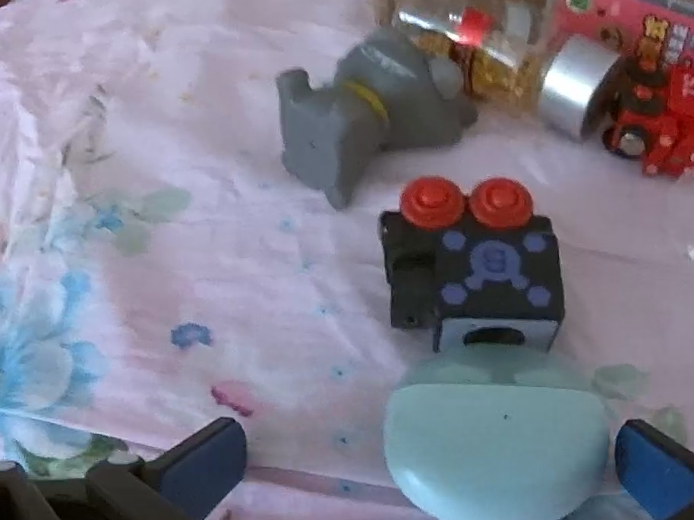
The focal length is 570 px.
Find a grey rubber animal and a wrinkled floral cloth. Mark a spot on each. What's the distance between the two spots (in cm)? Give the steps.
Grey rubber animal: pixel (393, 96), depth ≈ 18.9 cm
Wrinkled floral cloth: pixel (86, 257), depth ≈ 18.2 cm
Gap across the image ≈ 12.8 cm
Depth gap = 18.9 − 18.2 = 0.7 cm
Straight-line distance = √(gap across the image² + depth gap²) = √(12.8² + 0.7²) = 12.8 cm
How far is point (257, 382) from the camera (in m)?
0.16
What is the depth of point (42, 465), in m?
0.14
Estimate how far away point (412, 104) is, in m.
0.19
